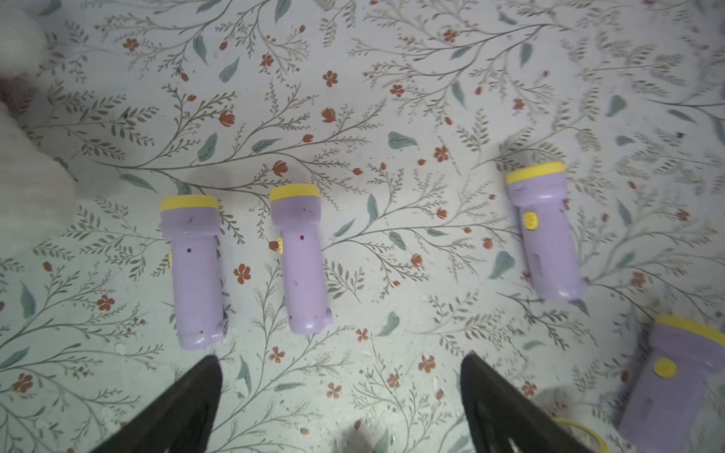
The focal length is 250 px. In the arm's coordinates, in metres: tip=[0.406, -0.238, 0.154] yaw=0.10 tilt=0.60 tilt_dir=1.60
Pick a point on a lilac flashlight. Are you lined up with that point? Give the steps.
Lilac flashlight: at (295, 199)
Spot straight below the gripper: (338, 302)
Error right in the picture ≈ -0.037 m
Error up in the picture ≈ 0.086 m
Picture right, in the arm's axes = (cos(yaw), sin(yaw)) = (cos(0.10), sin(0.10)) = (0.995, 0.100)
Picture up, in the arm's axes = (-sin(yaw), cos(yaw)) = (-0.100, 0.995)
Move = error right * picture right + error up * picture up = -0.037 * (0.995, 0.100) + 0.086 * (-0.100, 0.995) = (-0.045, 0.082) m
New position = tip + move = (0.406, -0.238) + (-0.045, 0.082) = (0.361, -0.156) m
Length of the move = sqrt((-0.045)^2 + 0.082^2) = 0.094 m
Lined up (within 0.02 m)? 0.094 >= 0.02, so no
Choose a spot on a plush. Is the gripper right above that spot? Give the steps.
Plush: at (49, 194)
Spot straight below the gripper: (338, 302)
Error right in the picture ≈ -0.219 m
Error up in the picture ≈ 0.085 m
Picture right, in the arm's axes = (cos(yaw), sin(yaw)) = (cos(0.10), sin(0.10)) = (0.995, 0.100)
Picture up, in the arm's axes = (-sin(yaw), cos(yaw)) = (-0.100, 0.995)
Move = error right * picture right + error up * picture up = -0.219 * (0.995, 0.100) + 0.085 * (-0.100, 0.995) = (-0.226, 0.063) m
New position = tip + move = (0.406, -0.238) + (-0.226, 0.063) = (0.180, -0.175) m
Length of the move = sqrt((-0.226)^2 + 0.063^2) = 0.235 m
Lined up (within 0.02 m)? 0.235 >= 0.02, so no
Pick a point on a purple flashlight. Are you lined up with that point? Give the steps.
Purple flashlight: at (537, 184)
Spot straight below the gripper: (338, 302)
Error right in the picture ≈ 0.182 m
Error up in the picture ≈ 0.100 m
Picture right, in the arm's axes = (cos(yaw), sin(yaw)) = (cos(0.10), sin(0.10)) = (0.995, 0.100)
Picture up, in the arm's axes = (-sin(yaw), cos(yaw)) = (-0.100, 0.995)
Move = error right * picture right + error up * picture up = 0.182 * (0.995, 0.100) + 0.100 * (-0.100, 0.995) = (0.171, 0.118) m
New position = tip + move = (0.406, -0.238) + (0.171, 0.118) = (0.577, -0.120) m
Length of the move = sqrt(0.171^2 + 0.118^2) = 0.208 m
Lined up (within 0.02 m)? 0.208 >= 0.02, so no
